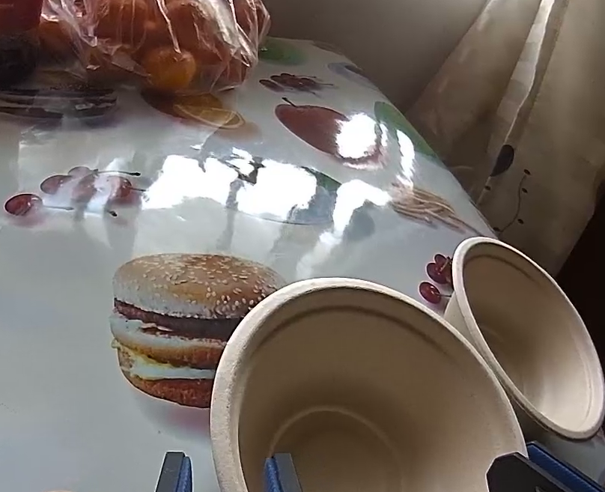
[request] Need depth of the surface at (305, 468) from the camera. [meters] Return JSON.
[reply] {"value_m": 0.164}
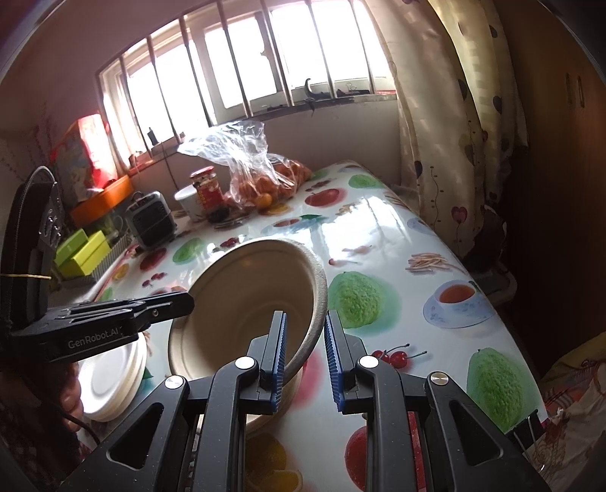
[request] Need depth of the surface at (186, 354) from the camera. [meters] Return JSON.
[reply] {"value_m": 0.143}
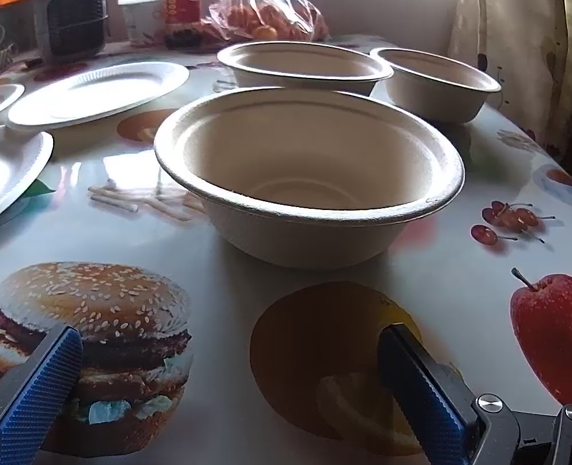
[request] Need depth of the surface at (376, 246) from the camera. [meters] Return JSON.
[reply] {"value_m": 0.131}
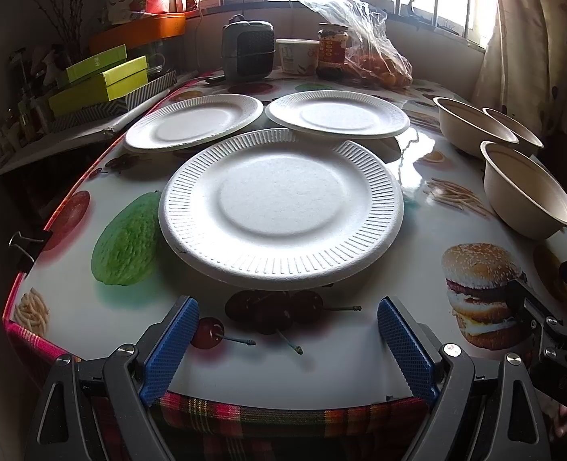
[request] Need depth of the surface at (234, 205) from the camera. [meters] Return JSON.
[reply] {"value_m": 0.170}
